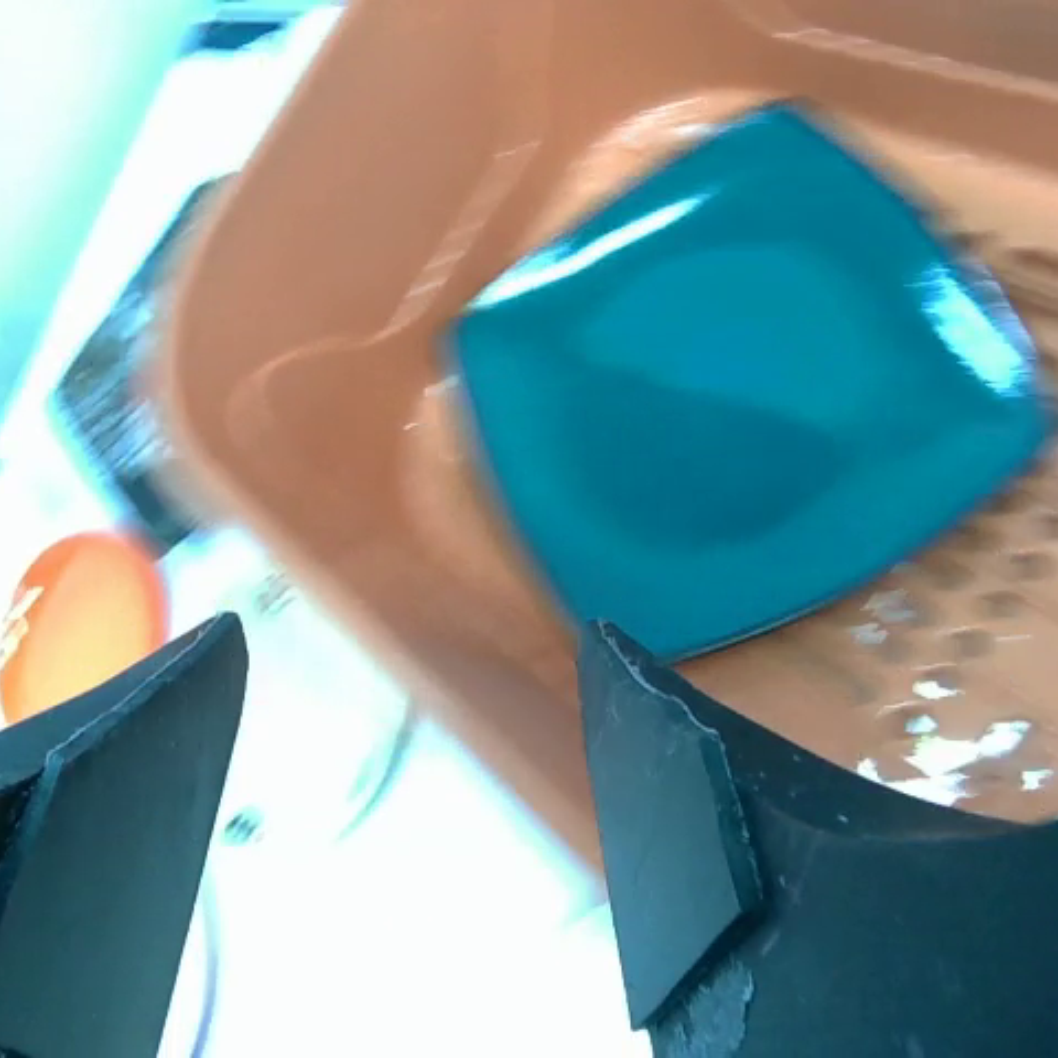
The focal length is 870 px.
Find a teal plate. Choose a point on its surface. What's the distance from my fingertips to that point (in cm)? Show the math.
Where the fingertips would meet: at (409, 638), depth ≈ 14.9 cm
Teal plate: at (754, 441), depth ≈ 30.6 cm
Ahead = object depth - fingertip depth = 30.6 - 14.9 = 15.7 cm
Right of the fingertips ≈ 11.6 cm
Down from the fingertips ≈ -5.2 cm
Straight-line distance = √(ahead² + right² + down²) = √(15.7² + 11.6² + (-5.2)²) = 20.2 cm
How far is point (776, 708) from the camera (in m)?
0.31
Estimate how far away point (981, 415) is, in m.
0.27
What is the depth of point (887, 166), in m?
0.33
